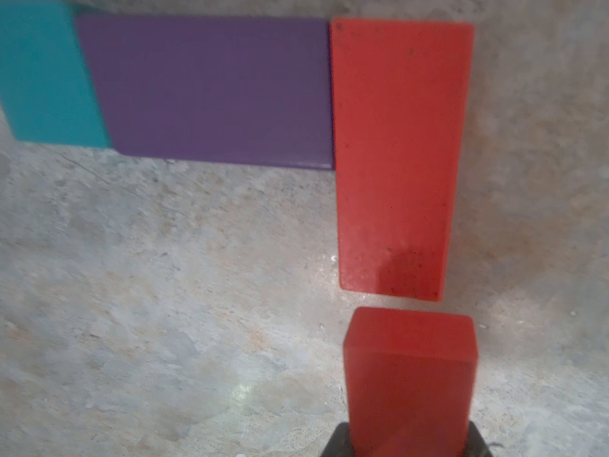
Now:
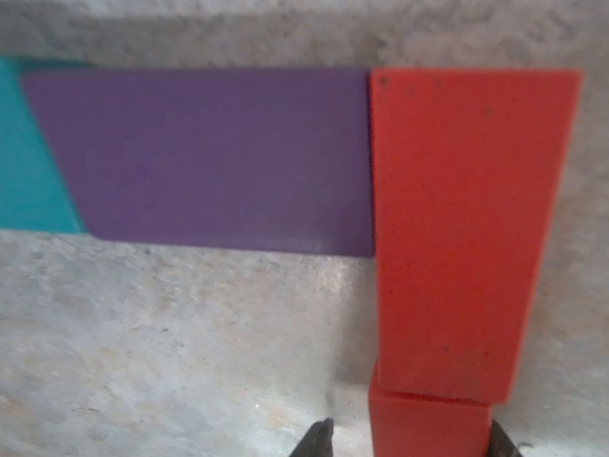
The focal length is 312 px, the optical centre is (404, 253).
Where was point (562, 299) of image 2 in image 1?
[488, 225]
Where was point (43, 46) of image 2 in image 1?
[86, 3]
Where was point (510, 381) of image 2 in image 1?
[439, 278]
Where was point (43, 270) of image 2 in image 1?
[64, 196]
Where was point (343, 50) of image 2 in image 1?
[316, 14]
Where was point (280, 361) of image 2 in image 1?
[261, 283]
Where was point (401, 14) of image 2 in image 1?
out of view
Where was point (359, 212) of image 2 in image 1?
[321, 128]
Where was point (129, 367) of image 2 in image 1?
[130, 291]
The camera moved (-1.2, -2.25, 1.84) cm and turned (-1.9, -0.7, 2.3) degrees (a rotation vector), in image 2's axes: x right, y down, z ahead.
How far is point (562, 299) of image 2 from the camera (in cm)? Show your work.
In image 1: (488, 225)
Lens distortion: small
Corrected for the turn = (488, 225) rotated by (1.9, 0.7, -2.3) degrees = (491, 211)
Parallax in y = 211 − 299 = -88 px
Pixels from centre = 211 − 253 = -42 px
Depth = (focal length × move down − pixels from centre × move ahead) ÷ parallax = (312 × (-2.25) − (-42) × 1.84) ÷ (-88) = (-702 − (-77.28)) ÷ (-88) = -624.72 ÷ (-88) = 7.1 cm
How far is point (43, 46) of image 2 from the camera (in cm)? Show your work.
In image 1: (86, 3)
Lens distortion: small, but non-square pixels can throw off triangulation
Depth ≈ 6.7 cm
